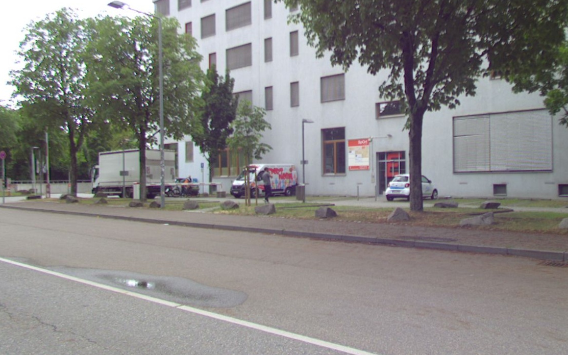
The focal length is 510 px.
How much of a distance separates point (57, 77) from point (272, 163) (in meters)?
17.2

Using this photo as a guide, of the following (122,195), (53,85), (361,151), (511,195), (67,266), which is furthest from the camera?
(122,195)

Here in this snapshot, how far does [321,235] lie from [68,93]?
80.7ft

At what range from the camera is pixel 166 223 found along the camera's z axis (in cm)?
1740

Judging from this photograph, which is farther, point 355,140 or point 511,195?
point 355,140

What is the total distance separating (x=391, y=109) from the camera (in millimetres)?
37681

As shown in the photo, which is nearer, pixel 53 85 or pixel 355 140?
pixel 53 85

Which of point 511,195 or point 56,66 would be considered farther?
point 56,66

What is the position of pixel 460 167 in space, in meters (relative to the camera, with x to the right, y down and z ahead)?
(10.80, -0.58, 30.47)

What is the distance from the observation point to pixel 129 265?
9.52m

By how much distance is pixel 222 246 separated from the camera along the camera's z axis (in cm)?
1164

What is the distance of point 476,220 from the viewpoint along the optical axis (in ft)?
41.1

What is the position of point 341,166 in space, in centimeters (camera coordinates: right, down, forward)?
(459, -86, 4009)

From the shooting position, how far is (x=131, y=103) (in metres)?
24.8

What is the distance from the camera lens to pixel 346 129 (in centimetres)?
3640

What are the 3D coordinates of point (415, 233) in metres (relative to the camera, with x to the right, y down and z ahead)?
(3.15, 1.32, 11.99)

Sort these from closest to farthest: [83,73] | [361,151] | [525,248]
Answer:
[525,248] → [83,73] → [361,151]

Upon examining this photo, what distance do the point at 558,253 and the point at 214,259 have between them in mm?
6283

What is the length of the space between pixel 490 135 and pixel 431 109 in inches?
611

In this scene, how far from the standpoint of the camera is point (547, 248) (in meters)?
8.92

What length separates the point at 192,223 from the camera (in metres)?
16.5

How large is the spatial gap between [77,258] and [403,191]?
67.0 ft

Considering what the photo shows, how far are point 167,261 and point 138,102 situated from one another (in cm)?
1693
